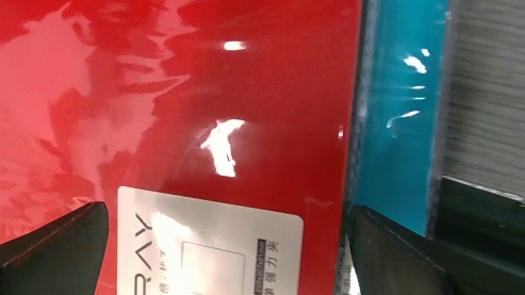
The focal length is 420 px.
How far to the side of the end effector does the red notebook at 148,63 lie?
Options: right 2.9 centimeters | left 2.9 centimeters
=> left 2.9 centimeters
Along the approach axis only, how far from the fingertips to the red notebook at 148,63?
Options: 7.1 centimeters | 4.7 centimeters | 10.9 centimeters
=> 4.7 centimeters
